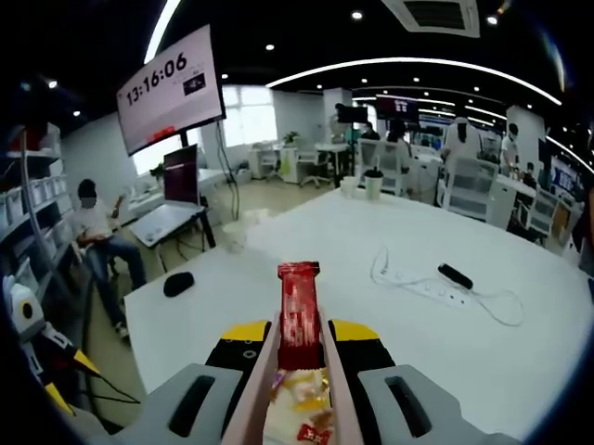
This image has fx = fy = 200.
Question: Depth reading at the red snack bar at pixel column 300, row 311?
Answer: 125 mm.

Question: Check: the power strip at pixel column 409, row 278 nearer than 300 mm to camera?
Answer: No.

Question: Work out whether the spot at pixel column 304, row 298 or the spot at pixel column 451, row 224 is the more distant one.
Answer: The spot at pixel column 451, row 224.

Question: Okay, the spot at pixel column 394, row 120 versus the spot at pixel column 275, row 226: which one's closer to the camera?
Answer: The spot at pixel column 275, row 226.

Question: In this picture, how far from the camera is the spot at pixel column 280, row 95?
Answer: 4640 mm.

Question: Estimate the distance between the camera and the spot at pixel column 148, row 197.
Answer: 1607 mm.

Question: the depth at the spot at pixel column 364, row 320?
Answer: 348 mm.

